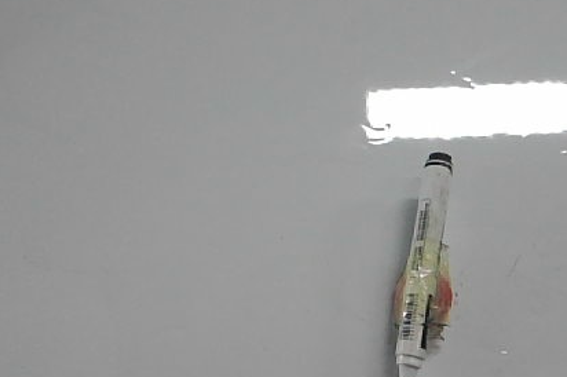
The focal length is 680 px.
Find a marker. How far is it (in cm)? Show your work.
Pixel: (423, 295)
Endpoints: (398, 282), (449, 282)
Size in the image = 449 - 398 = 51 px
Actual size ≈ 2.7 cm
Distance = focal length × actual size / size in the image = 680 × 2.7 / 51 = 36.0 cm
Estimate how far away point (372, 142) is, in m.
0.40
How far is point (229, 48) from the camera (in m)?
0.42
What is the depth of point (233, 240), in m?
0.37
